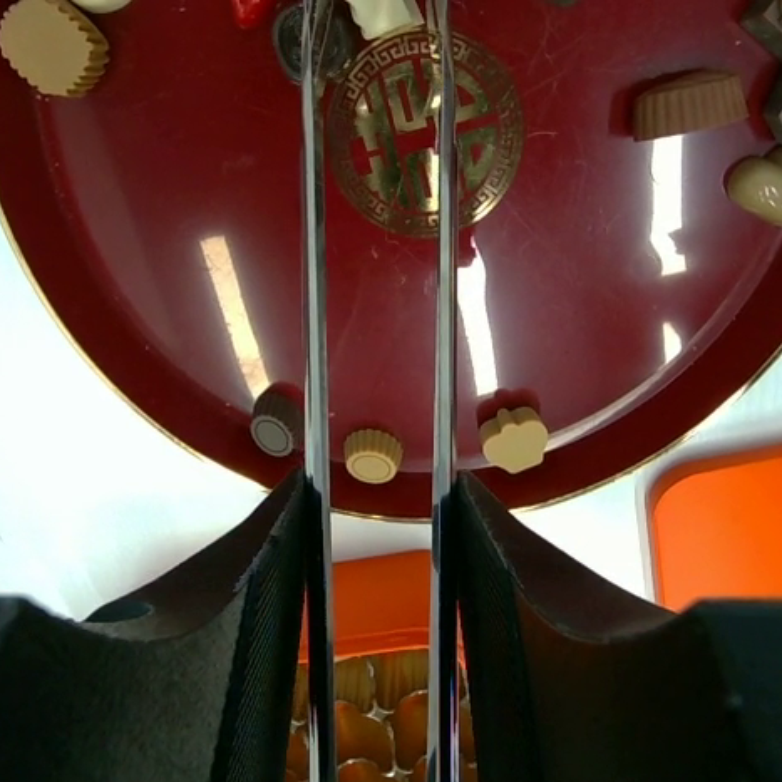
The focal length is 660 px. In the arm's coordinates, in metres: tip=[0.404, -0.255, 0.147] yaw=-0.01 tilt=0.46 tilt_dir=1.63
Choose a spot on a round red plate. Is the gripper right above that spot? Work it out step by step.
Round red plate: pixel (625, 300)
Where the gripper would land: (393, 323)
Error right in the image ≈ 0.090 m
Error up in the image ≈ 0.011 m
Image right, in the arm's axes = (cos(yaw), sin(yaw)) = (cos(-0.01), sin(-0.01)) = (1.000, -0.010)
Image up, in the arm's axes = (-sin(yaw), cos(yaw)) = (0.010, 1.000)
Move = error right × image right + error up × image up = 0.090 × (1.000, -0.010) + 0.011 × (0.010, 1.000) = (0.090, 0.010) m
Goal = tip + move = (0.404, -0.255) + (0.090, 0.010) = (0.494, -0.245) m
Length of the move = √(0.090² + 0.010²) = 0.091 m
Lined up (within 0.02 m)? 0.091 ≥ 0.02, so no
